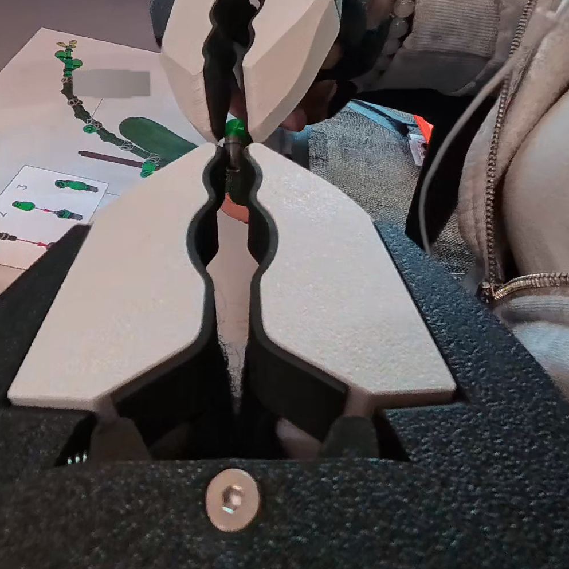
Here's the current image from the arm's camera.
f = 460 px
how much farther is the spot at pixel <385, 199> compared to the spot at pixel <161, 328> ~122.5 centimetres.
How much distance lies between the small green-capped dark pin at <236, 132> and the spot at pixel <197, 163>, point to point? ~2.9 centimetres.
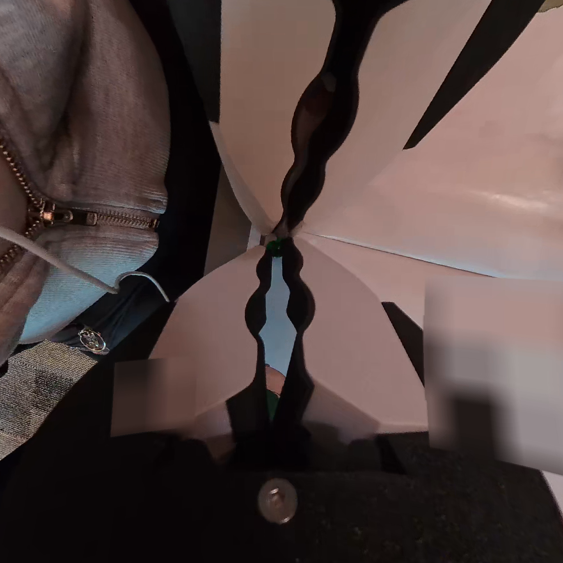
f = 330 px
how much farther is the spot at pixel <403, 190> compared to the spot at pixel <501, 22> ~5.3 centimetres.
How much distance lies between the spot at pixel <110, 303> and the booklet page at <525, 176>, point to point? ~27.5 centimetres.
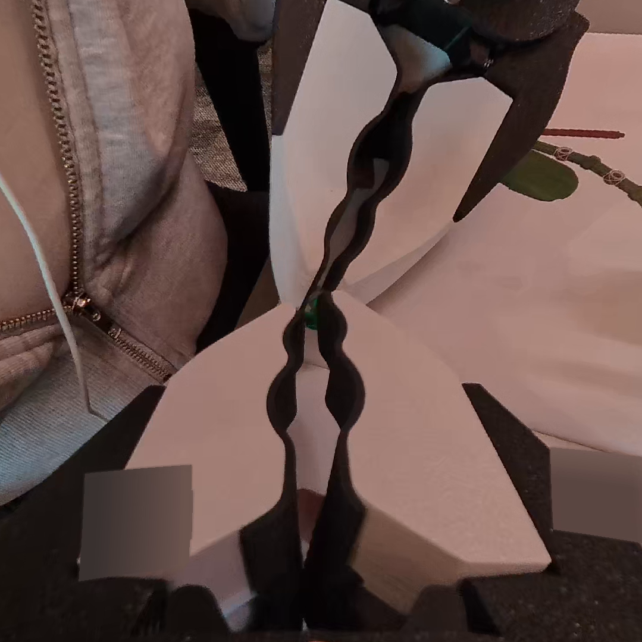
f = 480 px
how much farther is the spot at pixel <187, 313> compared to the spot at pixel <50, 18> ~10.3 centimetres.
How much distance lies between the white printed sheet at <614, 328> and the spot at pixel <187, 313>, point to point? ~19.1 centimetres.
